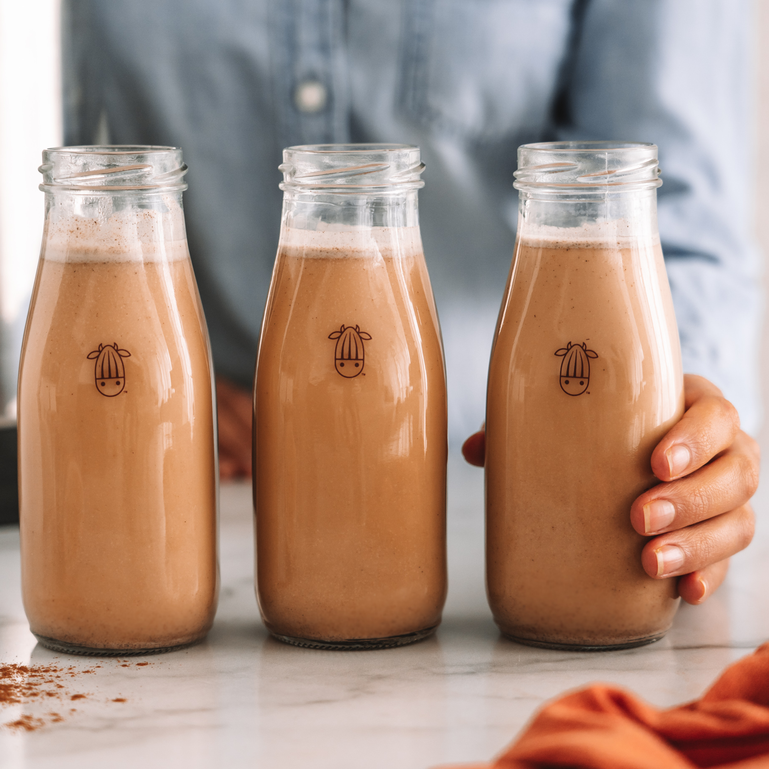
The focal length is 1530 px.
Depth reading at the glass milk bottle located at (115, 412)?

51.3 cm

What distance is the spot at pixel (136, 290) from the camera at?

51.9 cm

What's the camera's distance to the spot at pixel (382, 641)?

53.4 cm

Checking: how far is the spot at pixel (557, 184) from my camera right now?

52.3 cm

What's the z-distance of the spot at pixel (312, 245) from the camera?

52.7 cm

how far away is the glass milk bottle located at (115, 412) from the spot at pixel (136, 290)

4.2 cm

